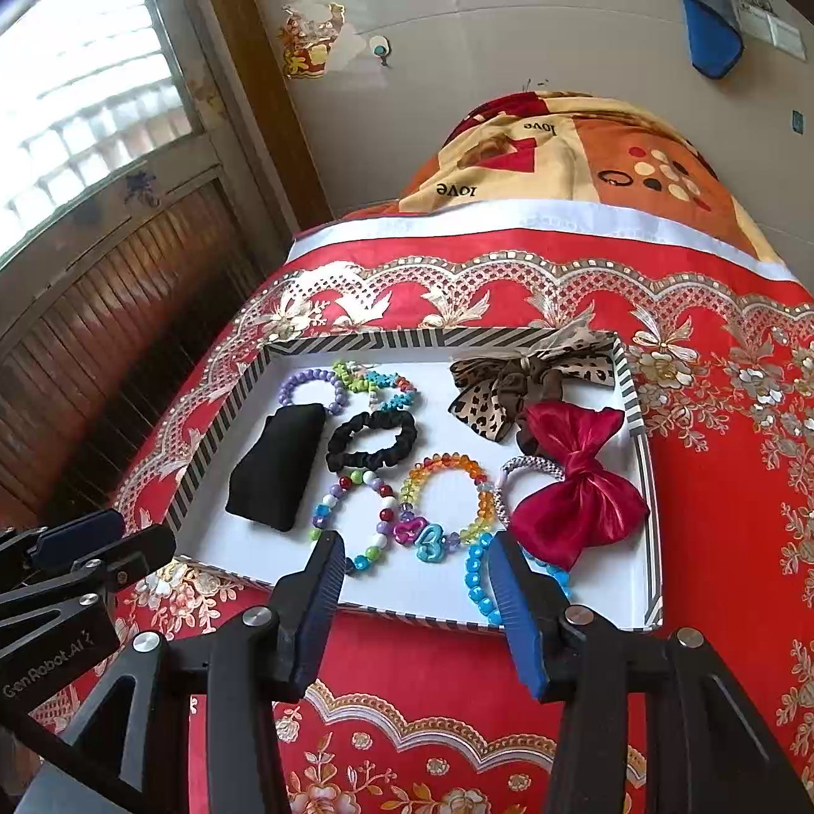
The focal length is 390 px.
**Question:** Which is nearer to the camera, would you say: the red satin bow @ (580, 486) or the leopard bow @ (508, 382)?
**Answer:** The red satin bow.

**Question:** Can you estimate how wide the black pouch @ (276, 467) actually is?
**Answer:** 4.9 centimetres.

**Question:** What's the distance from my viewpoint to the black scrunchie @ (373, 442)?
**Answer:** 29.5 centimetres.

